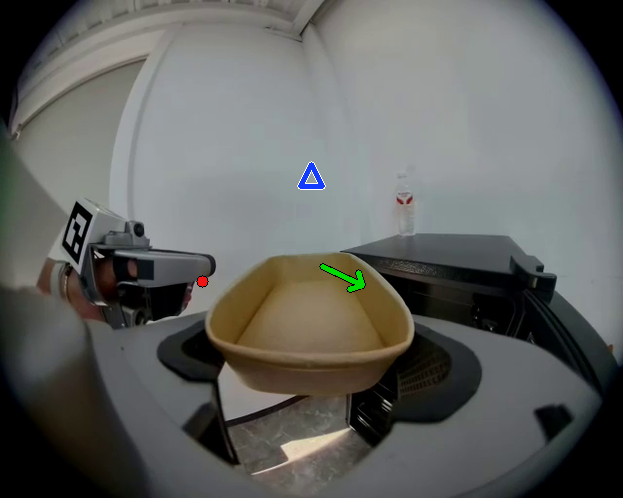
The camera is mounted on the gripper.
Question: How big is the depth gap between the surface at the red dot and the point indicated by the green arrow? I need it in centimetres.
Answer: 35.2

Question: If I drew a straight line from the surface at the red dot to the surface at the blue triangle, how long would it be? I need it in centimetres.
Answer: 66.8

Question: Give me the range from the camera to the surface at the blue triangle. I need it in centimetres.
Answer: 68.1

